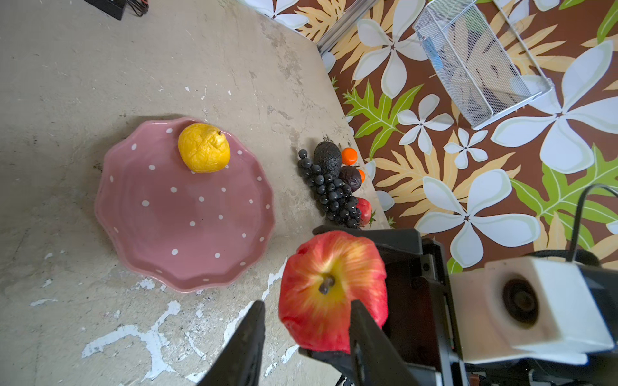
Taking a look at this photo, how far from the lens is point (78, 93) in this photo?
22.2cm

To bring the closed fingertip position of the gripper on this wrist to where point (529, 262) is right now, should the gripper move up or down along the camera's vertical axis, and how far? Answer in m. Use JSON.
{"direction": "up", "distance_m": 0.019}

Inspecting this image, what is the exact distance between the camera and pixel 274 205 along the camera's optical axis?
332 millimetres

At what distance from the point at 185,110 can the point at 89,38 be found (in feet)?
0.369

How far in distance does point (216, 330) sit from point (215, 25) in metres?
0.465

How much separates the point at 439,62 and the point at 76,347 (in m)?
0.711

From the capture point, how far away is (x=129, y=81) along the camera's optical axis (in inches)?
10.26

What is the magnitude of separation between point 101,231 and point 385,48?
0.768 meters

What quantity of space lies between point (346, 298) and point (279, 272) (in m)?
0.234

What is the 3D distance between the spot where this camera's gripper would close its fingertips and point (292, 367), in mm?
266

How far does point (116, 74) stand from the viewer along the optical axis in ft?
0.831

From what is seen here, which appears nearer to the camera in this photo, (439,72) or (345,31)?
(439,72)

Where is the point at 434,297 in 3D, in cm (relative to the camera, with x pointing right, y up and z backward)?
(8.5, -6.7, -14.6)

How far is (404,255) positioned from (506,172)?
56.5 centimetres

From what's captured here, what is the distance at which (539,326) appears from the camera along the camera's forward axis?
93 mm

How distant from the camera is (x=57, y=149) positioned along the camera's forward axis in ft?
0.650

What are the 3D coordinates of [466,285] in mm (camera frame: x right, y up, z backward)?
(103, -57, -140)

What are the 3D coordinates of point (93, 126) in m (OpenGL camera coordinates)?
(-0.220, 0.062, -0.222)

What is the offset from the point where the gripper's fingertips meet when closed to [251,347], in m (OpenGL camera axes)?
(-0.018, 0.003, 0.025)

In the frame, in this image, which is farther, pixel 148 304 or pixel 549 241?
pixel 549 241

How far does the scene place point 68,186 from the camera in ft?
0.641

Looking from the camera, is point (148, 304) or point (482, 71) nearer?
point (148, 304)

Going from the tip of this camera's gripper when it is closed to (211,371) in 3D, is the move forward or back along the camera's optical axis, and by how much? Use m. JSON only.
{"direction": "back", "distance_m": 0.034}

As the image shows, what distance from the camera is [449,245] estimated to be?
0.637 meters

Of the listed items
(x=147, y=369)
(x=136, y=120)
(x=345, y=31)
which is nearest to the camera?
(x=147, y=369)

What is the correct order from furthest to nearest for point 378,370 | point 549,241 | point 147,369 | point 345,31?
1. point 345,31
2. point 549,241
3. point 147,369
4. point 378,370

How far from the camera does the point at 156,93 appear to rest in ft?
0.919
